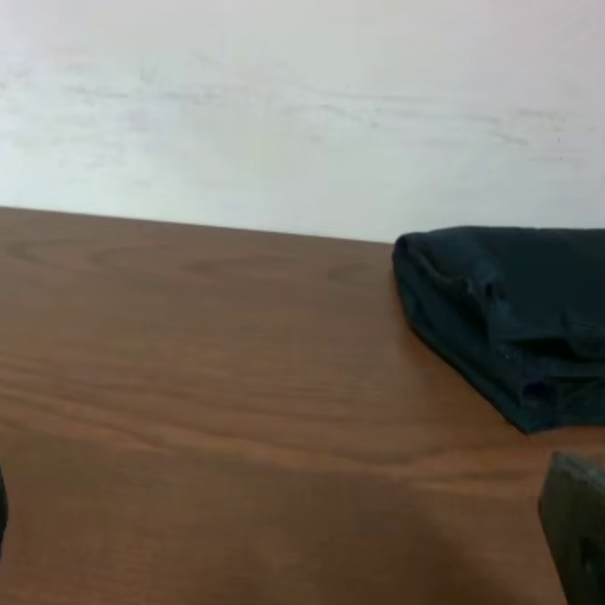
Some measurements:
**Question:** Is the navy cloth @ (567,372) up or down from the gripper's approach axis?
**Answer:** down

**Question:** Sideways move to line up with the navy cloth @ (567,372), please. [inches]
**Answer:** right by 7.9

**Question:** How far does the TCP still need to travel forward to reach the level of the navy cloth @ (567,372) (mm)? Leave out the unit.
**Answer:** 245

